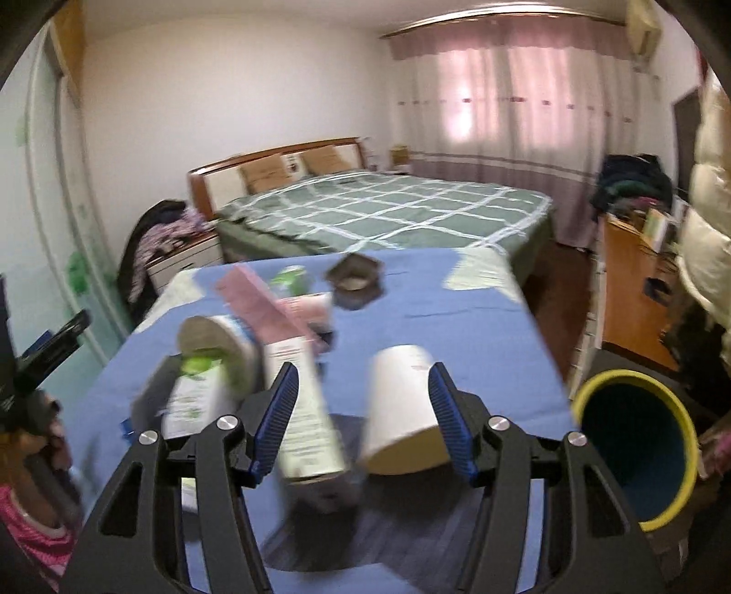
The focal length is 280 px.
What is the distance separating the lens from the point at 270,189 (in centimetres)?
214.5

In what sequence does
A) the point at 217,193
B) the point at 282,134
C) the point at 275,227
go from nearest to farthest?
the point at 275,227 → the point at 217,193 → the point at 282,134

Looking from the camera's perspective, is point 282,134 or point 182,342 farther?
point 282,134

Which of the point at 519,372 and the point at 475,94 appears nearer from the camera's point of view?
the point at 519,372

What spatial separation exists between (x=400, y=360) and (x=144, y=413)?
25.4 centimetres

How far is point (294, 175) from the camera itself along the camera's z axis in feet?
7.964

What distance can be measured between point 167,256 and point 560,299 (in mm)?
2868

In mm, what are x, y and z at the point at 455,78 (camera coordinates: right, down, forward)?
(1046, -2459, 2277)

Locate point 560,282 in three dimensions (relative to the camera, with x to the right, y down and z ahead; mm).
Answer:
(1633, -141, 1882)

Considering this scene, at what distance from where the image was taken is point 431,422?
149 mm

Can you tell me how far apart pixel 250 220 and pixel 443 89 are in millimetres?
2624

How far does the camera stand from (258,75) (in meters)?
1.872

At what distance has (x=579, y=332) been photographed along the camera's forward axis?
1.371 metres

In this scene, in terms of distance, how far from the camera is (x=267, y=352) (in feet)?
0.663

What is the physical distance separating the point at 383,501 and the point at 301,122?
3002 mm

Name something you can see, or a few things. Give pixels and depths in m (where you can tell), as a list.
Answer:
- pink carton (261, 302): 0.255 m
- white paper cup (402, 407): 0.167 m
- yellow-rimmed bin (640, 439)
- green-labelled bottle (192, 398): 0.188 m
- long white carton (304, 407): 0.159 m
- dark crumpled wrapper (354, 279): 0.388 m

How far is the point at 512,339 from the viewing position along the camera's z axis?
281mm

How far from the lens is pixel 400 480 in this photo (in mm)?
171
